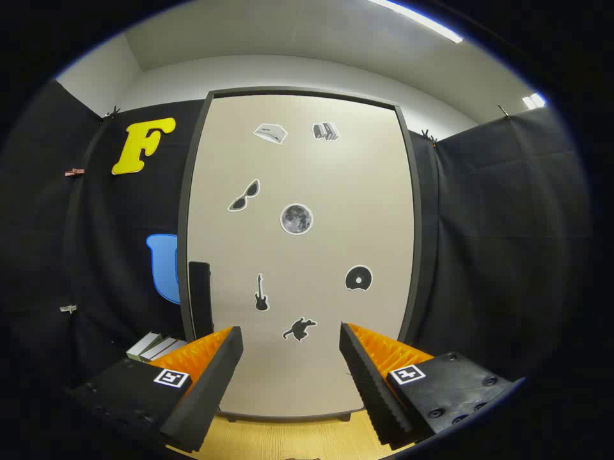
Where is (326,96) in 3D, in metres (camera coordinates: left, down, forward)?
(-0.043, -0.290, 0.320)

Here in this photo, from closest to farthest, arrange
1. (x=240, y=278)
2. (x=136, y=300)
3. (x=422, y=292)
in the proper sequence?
1. (x=240, y=278)
2. (x=136, y=300)
3. (x=422, y=292)

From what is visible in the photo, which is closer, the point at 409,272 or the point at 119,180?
the point at 409,272

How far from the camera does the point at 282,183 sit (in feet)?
0.976

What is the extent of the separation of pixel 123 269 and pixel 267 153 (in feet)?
2.087

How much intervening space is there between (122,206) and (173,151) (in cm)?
28.1

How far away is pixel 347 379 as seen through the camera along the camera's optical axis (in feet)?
0.960

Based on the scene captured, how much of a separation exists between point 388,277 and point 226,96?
1.528 feet

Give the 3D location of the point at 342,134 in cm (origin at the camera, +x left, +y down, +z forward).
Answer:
(-6.2, -18.5, 31.7)

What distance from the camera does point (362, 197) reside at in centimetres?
31.3

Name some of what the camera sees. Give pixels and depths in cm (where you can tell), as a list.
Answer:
- moon (297, 220): 29.6 cm
- guitar (259, 296): 28.2 cm
- light wooden tabletop (286, 437)
- dark upright handle (201, 299): 25.6 cm

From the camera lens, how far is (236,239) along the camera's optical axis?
283 mm

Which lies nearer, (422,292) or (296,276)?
(296,276)

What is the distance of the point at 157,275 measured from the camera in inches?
20.30

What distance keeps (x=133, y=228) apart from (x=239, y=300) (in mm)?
536

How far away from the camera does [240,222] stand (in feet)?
0.938

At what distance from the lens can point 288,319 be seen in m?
0.285

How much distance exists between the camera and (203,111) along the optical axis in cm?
28.9
